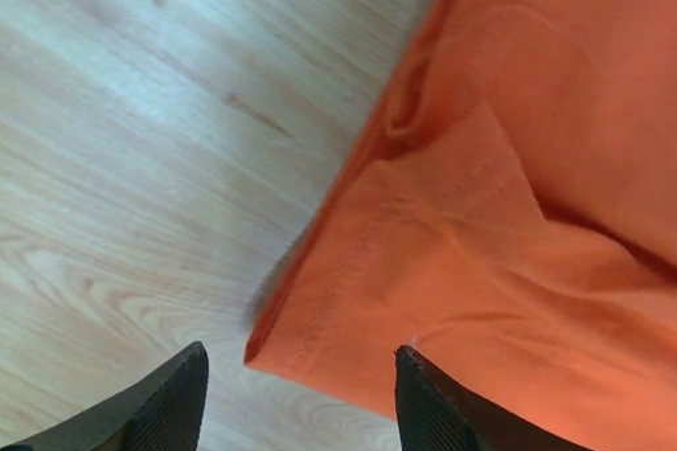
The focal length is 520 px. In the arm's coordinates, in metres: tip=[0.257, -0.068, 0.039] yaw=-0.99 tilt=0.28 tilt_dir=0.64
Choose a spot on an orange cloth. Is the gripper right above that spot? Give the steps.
Orange cloth: pixel (546, 311)
Spot straight below the gripper: (302, 301)
Offset right in the image ≈ 0.078 m
Offset up in the image ≈ 0.005 m
Image right, in the arm's axes = (cos(yaw), sin(yaw)) = (cos(-0.99), sin(-0.99)) = (0.549, -0.836)
Image up, in the arm's axes = (-sin(yaw), cos(yaw)) = (0.836, 0.549)
Move = offset right × image right + offset up × image up = 0.078 × (0.549, -0.836) + 0.005 × (0.836, 0.549) = (0.047, -0.062) m
Target = tip + move = (0.257, -0.068) + (0.047, -0.062) = (0.304, -0.130) m
Length of the move = √(0.047² + (-0.062)²) = 0.078 m
Lined up (within 0.02 m)? 0.078 ≥ 0.02, so no
